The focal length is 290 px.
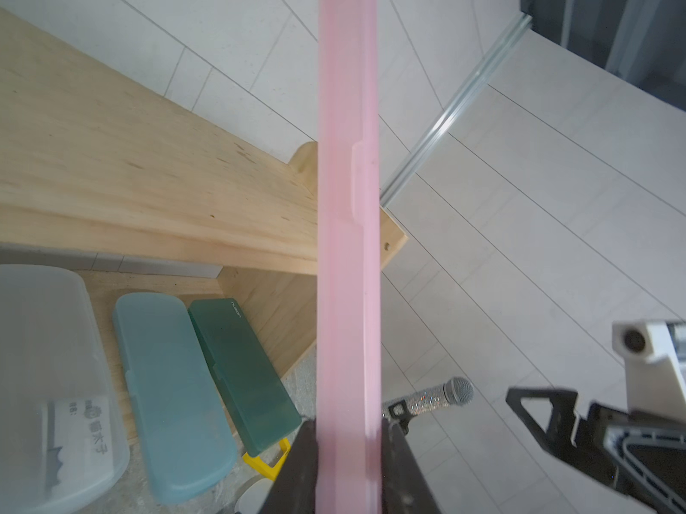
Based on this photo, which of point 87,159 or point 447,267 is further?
point 447,267

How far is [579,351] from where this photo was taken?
0.57 m

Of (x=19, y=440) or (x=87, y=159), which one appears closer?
(x=87, y=159)

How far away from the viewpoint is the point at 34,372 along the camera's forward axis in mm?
233

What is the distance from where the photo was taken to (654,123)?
0.54m

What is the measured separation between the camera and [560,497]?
0.56 m

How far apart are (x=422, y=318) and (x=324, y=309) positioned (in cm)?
69.2

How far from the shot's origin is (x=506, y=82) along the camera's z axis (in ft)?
2.25

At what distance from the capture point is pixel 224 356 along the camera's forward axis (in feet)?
1.14

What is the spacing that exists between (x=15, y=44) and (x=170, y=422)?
0.28m

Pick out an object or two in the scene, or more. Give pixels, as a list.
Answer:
- pink pencil case (348,222)

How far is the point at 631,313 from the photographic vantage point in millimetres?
535

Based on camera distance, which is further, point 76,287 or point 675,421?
point 76,287

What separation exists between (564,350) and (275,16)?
0.76 meters

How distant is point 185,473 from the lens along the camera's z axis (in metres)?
0.25

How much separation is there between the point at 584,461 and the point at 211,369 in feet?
1.31

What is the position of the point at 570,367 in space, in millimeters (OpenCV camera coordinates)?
(479, 218, 575)

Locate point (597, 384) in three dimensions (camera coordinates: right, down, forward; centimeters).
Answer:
(51.5, 24.2, 54.9)
